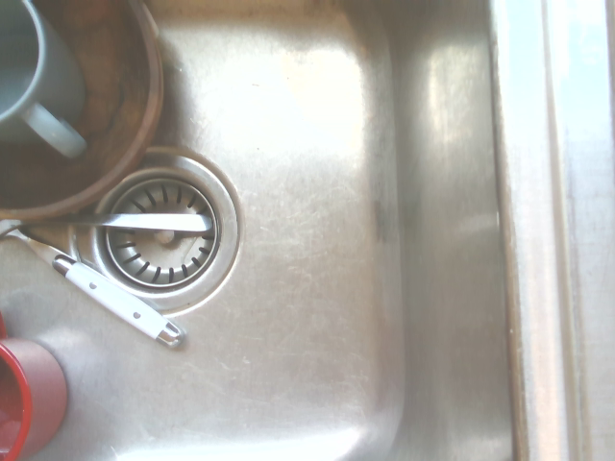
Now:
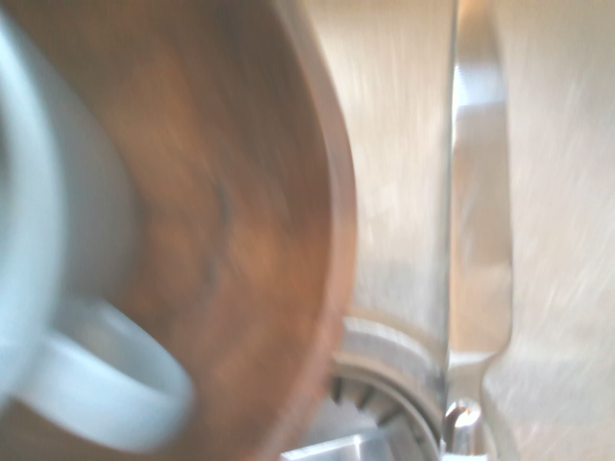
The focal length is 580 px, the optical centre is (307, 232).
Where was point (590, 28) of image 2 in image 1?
[298, 35]
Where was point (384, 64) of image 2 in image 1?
[205, 41]
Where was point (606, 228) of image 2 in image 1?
[296, 127]
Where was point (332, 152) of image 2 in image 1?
[151, 69]
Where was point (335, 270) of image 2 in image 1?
[149, 114]
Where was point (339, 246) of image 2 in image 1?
[151, 105]
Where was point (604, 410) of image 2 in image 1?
[285, 207]
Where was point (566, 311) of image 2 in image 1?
[273, 162]
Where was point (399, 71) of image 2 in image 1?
[211, 45]
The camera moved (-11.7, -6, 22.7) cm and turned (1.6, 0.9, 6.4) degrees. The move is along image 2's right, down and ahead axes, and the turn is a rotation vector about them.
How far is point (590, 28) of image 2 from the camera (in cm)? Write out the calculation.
Match in image 1: (298, 35)
Lens distortion: small
Corrected for the turn = (298, 35) rotated by (-1.6, -0.9, -6.4) degrees = (268, 55)
Shift in x = 268 − 590 = -322 px
Pixels from centre = 268 − 307 = -39 px
Depth = (focal length × move right − pixels from centre × move ahead) ÷ shift = (580 × (-11.7) − (-39) × 22.7) ÷ (-322) = (-6786 − (-885.3)) ÷ (-322) = -5900.7 ÷ (-322) = 18.3 cm
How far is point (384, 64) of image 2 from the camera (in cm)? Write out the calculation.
Match in image 1: (205, 41)
Lens distortion: small
Corrected for the turn = (205, 41) rotated by (-1.6, -0.9, -6.4) degrees = (177, 71)
Shift in x = 177 − 384 = -207 px
Pixels from centre = 177 − 307 = -130 px
Depth = (focal length × move right − pixels from centre × move ahead) ÷ shift = (580 × (-11.7) − (-130) × 22.7) ÷ (-207) = (-6786 − (-2951)) ÷ (-207) = -3835 ÷ (-207) = 18.5 cm
